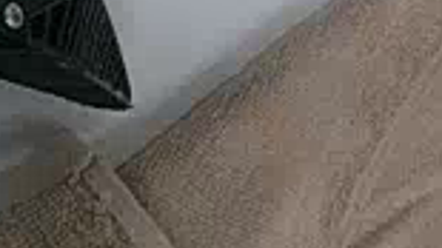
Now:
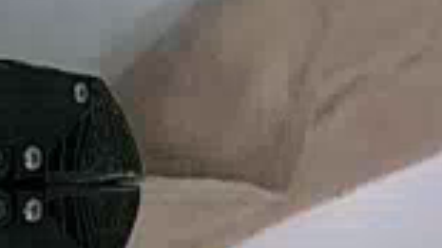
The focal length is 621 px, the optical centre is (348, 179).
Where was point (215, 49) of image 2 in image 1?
[224, 165]
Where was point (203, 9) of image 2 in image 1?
[216, 112]
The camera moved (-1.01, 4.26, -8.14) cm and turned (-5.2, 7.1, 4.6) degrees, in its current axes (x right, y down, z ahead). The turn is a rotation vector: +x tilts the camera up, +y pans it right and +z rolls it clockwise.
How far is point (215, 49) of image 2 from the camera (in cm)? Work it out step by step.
In image 1: (224, 165)
Lens distortion: small
Without the rotation = (224, 165) rotated by (5.2, -7.1, -4.6) degrees = (138, 120)
Shift in x = 138 - 215 = -77 px
Pixels from centre = 138 - 348 = -210 px
Depth = (focal length * move right - pixels from centre * move ahead) / shift = (621 * (-1.01) - (-210) * (-8.14)) / (-77) = (-627.21 - 1709.4) / (-77) = -2336.61 / (-77) = 30.3 cm
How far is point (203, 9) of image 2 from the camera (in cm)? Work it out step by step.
In image 1: (216, 112)
Lens distortion: small
Without the rotation = (216, 112) rotated by (5.2, -7.1, -4.6) degrees = (123, 65)
Shift in x = 123 - 203 = -80 px
Pixels from centre = 123 - 348 = -225 px
Depth = (focal length * move right - pixels from centre * move ahead) / shift = (621 * (-1.01) - (-225) * (-8.14)) / (-80) = (-627.21 - 1831.5) / (-80) = -2458.71 / (-80) = 30.7 cm
